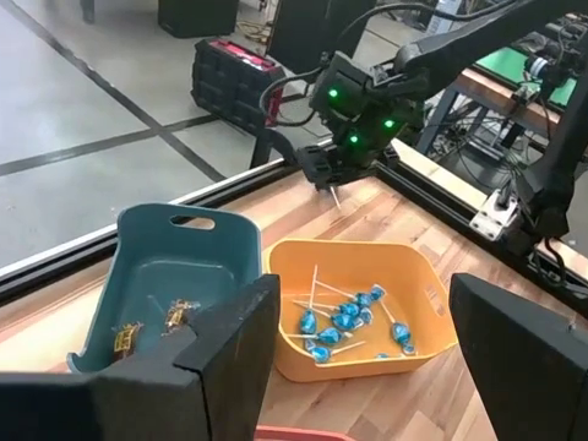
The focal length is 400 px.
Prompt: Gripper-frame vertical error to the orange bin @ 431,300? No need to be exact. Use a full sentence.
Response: In the wrist camera image, the vertical offset of the orange bin @ 431,300 from the gripper's pointing line is 0.19 metres down.

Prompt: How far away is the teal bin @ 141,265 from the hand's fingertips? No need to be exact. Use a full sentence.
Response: Measured at the fingertips, my distance to the teal bin @ 141,265 is 0.41 metres.

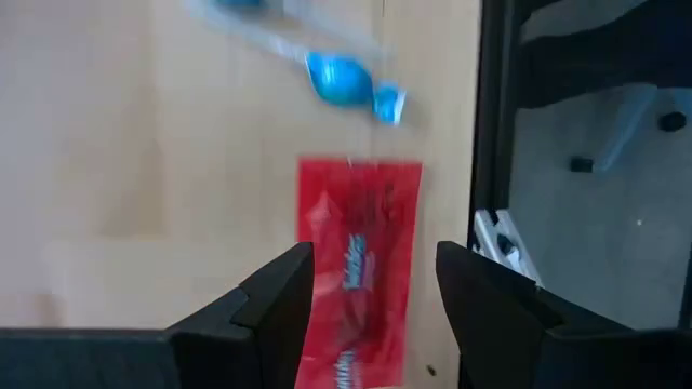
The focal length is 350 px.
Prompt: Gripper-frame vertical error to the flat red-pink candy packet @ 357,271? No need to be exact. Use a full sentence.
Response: In the wrist camera image, the vertical offset of the flat red-pink candy packet @ 357,271 from the gripper's pointing line is 0.04 metres down.

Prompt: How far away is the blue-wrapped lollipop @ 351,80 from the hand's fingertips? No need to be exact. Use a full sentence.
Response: Measured at the fingertips, my distance to the blue-wrapped lollipop @ 351,80 is 0.07 metres.

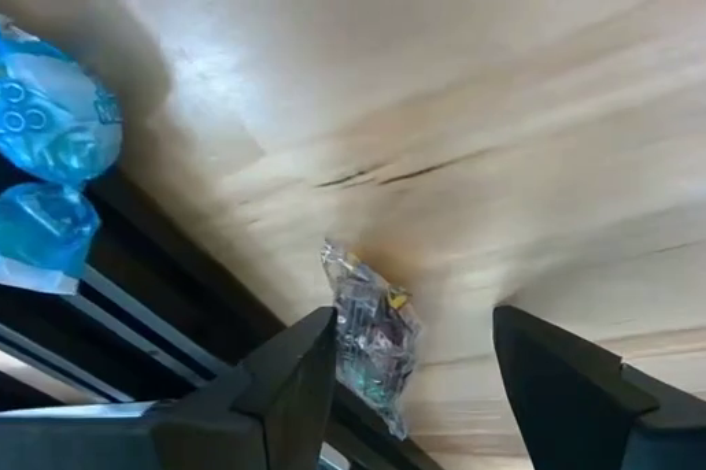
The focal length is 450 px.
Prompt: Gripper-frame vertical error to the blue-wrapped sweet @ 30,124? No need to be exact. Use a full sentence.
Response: In the wrist camera image, the vertical offset of the blue-wrapped sweet @ 30,124 from the gripper's pointing line is 0.05 metres up.

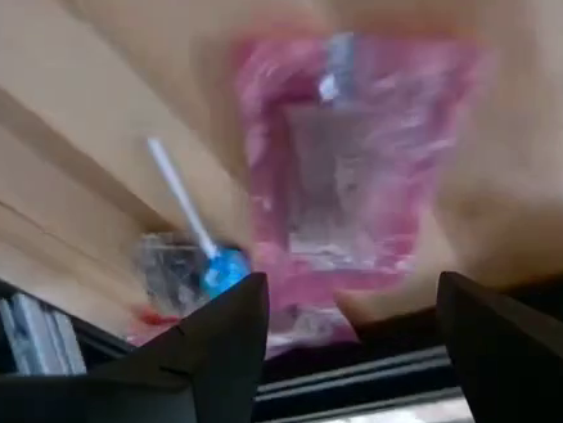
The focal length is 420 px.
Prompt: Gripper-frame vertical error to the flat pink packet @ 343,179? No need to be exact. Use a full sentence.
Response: In the wrist camera image, the vertical offset of the flat pink packet @ 343,179 from the gripper's pointing line is 0.02 metres up.

